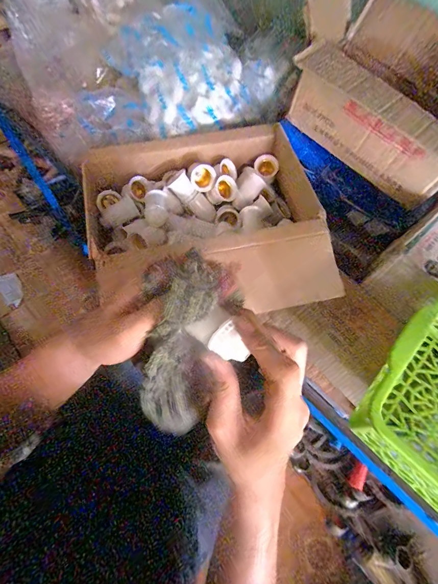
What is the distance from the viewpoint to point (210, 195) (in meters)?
0.507

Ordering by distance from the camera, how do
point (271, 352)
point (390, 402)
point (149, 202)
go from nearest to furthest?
1. point (271, 352)
2. point (390, 402)
3. point (149, 202)

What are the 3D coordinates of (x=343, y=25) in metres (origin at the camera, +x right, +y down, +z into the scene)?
(0.199, -0.427, 0.489)

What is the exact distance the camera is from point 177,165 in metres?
0.520

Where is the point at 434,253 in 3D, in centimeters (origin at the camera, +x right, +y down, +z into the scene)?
(36.2, -6.4, 51.4)

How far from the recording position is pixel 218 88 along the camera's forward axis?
1.718 feet

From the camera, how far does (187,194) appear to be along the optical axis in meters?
0.490

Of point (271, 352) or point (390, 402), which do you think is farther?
point (390, 402)

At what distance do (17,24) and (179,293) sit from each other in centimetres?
60.6

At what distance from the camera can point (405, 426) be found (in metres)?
0.347

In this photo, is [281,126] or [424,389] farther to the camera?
[281,126]

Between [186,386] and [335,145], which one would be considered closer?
[186,386]

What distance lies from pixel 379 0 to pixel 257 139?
25.5 centimetres

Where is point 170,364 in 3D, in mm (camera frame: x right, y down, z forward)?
(-42, 63, 266)

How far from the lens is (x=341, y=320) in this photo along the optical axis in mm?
448

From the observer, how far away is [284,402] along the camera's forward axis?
0.210m

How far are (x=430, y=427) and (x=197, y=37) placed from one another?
0.631 m

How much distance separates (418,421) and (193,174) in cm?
46.3

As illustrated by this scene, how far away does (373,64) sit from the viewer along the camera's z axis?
15.69 inches

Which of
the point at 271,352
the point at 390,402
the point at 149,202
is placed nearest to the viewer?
the point at 271,352

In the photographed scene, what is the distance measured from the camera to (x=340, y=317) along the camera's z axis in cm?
44.9

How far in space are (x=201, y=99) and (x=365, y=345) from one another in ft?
1.534

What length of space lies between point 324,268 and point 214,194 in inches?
8.52
